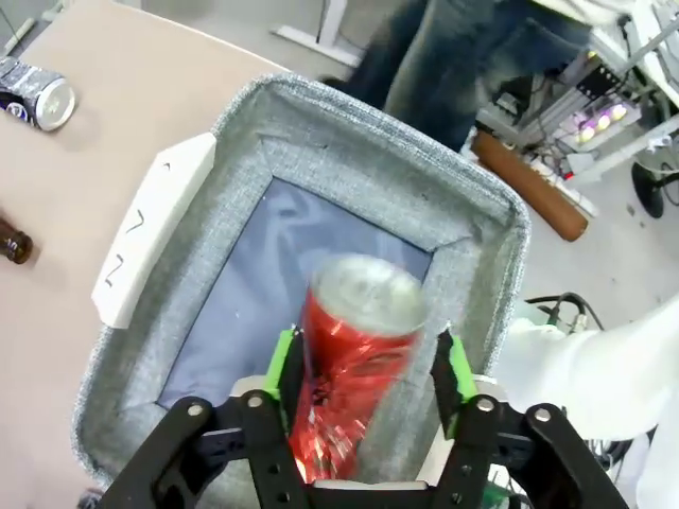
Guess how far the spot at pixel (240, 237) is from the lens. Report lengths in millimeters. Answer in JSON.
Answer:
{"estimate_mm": 305}
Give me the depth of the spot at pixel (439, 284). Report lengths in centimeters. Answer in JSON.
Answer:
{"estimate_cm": 32.0}
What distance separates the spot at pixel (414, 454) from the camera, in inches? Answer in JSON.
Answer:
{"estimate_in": 10.5}
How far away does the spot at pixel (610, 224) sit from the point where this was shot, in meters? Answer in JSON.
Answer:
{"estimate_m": 1.440}
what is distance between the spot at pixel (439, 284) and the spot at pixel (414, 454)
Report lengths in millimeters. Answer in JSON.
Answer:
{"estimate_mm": 142}
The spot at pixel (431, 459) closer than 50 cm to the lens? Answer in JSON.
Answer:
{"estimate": true}
